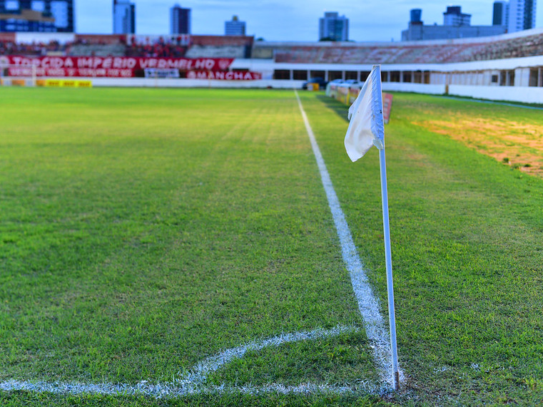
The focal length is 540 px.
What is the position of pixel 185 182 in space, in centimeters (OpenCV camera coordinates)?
(-148, -35, 930)

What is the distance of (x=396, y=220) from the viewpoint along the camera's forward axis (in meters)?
6.64

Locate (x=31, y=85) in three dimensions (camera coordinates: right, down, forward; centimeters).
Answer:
(-2983, -1461, 6741)

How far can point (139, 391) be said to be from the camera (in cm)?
312

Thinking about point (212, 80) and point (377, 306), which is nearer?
point (377, 306)

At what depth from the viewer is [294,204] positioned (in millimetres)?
7650

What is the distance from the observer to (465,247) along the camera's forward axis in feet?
18.2

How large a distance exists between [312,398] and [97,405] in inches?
46.6

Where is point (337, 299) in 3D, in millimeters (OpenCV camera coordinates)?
(527, 765, 4327)

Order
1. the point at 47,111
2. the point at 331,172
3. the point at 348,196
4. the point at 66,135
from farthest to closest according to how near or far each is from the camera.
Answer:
the point at 47,111 → the point at 66,135 → the point at 331,172 → the point at 348,196

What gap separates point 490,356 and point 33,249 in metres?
4.61

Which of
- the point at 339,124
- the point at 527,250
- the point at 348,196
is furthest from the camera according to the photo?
the point at 339,124

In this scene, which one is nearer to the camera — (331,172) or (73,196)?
(73,196)

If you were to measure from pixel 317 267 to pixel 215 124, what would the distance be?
615 inches

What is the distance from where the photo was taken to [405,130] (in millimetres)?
18133

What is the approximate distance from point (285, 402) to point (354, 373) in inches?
19.8

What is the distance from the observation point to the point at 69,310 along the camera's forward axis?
14.0 feet

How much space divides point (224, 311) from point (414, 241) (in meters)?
2.53

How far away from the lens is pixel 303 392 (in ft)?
10.1

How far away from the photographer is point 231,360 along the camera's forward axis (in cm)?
342

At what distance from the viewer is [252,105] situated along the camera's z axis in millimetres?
33526

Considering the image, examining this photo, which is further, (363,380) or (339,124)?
(339,124)

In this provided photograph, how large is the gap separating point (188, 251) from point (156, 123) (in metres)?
15.2
